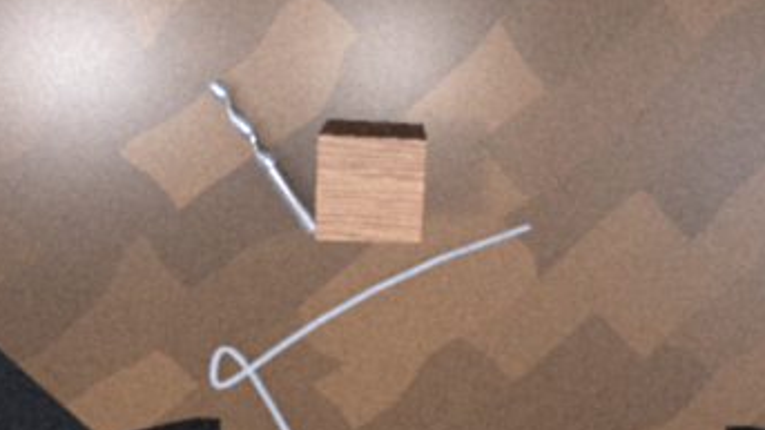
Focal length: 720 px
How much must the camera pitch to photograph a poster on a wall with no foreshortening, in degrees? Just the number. 74
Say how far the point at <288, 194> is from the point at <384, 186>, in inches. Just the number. 2.5
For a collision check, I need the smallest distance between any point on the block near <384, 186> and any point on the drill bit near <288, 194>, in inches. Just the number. 0.2
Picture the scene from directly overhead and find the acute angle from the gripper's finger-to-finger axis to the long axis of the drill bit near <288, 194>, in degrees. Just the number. 57
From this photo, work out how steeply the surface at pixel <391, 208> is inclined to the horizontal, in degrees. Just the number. 0
